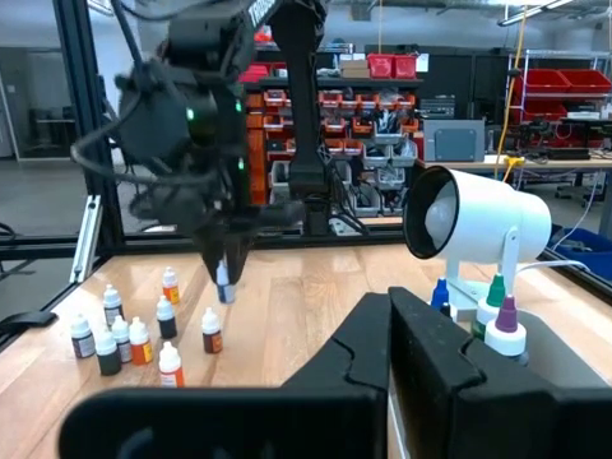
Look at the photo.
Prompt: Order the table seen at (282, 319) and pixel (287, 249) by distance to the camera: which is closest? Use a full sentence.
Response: Depth-wise, of the table seen at (282, 319) and pixel (287, 249), the nearer is the table seen at (282, 319).

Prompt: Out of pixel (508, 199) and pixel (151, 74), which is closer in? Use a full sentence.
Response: Comparing pixel (508, 199) and pixel (151, 74), the smaller distance from the camera belongs to pixel (151, 74).

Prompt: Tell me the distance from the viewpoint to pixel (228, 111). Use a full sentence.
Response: In this image, the depth of pixel (228, 111) is roughly 40.6 cm.

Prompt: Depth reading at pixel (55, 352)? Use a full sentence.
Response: Pixel (55, 352) lies at roughly 46.6 cm from the camera.

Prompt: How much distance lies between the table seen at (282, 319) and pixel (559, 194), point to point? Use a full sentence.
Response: The actual distance between the table seen at (282, 319) and pixel (559, 194) is close to 400.2 cm.

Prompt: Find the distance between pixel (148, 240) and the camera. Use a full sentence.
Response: Measured from the camera, pixel (148, 240) is 78.7 cm away.

